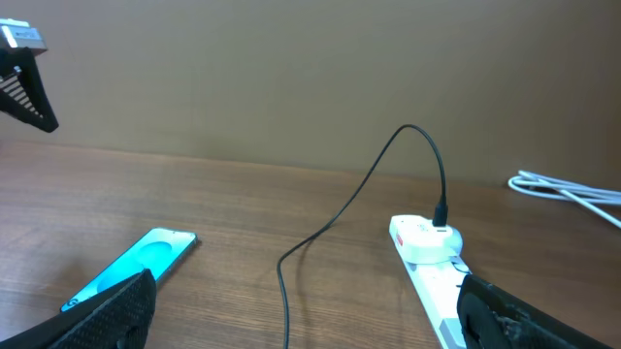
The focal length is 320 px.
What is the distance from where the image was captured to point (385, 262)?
15.42 inches

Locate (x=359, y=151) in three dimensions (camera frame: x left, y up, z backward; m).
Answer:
(-0.104, 0.044, -0.632)

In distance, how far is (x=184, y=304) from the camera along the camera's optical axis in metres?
0.319

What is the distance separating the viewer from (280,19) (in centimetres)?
54.8

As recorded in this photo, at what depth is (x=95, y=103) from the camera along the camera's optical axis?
0.662 metres

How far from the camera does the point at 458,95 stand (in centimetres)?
56.5

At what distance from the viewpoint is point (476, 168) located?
2.022 feet

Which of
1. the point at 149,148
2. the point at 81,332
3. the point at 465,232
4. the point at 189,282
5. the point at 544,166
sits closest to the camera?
the point at 81,332

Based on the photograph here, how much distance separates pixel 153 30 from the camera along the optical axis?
0.584 meters

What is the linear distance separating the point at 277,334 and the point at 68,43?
685 mm

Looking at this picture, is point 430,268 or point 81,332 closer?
point 81,332

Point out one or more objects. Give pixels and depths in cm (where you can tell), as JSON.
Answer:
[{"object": "cable", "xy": [327, 226]}, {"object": "socket", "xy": [432, 262], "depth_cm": 35.0}, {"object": "phone", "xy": [137, 262], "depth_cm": 36.1}]

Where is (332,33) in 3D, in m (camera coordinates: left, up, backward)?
(-0.043, 0.244, -0.548)

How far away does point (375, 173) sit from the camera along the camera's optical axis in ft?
2.115

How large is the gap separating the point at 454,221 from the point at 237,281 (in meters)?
0.339

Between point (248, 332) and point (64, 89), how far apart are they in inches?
26.37

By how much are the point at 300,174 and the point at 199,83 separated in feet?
0.876

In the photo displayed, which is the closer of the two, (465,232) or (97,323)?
(97,323)
